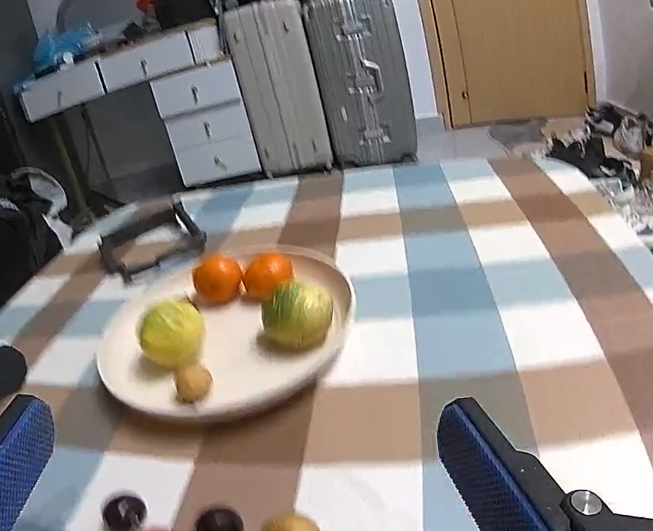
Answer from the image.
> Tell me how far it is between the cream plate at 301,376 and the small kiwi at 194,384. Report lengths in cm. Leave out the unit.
7.5
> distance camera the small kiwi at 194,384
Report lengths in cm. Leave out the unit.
30.4
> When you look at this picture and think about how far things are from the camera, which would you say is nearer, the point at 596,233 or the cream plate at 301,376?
cream plate at 301,376
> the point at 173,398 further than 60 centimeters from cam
no
